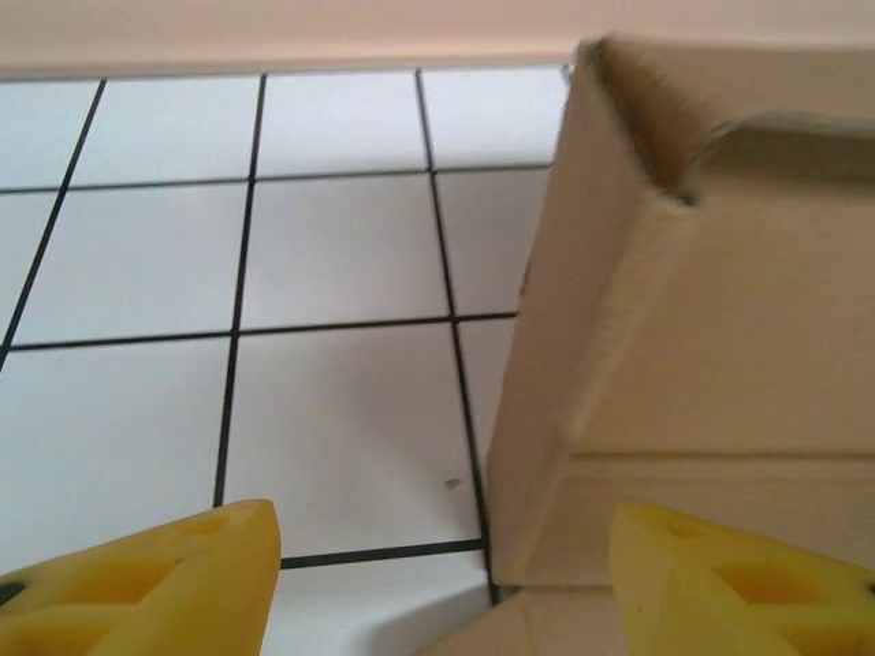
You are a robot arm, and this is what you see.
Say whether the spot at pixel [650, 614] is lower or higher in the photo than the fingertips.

lower

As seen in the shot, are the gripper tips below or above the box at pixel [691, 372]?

below

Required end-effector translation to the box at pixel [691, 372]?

right 44 mm, up 23 mm, forward 14 mm

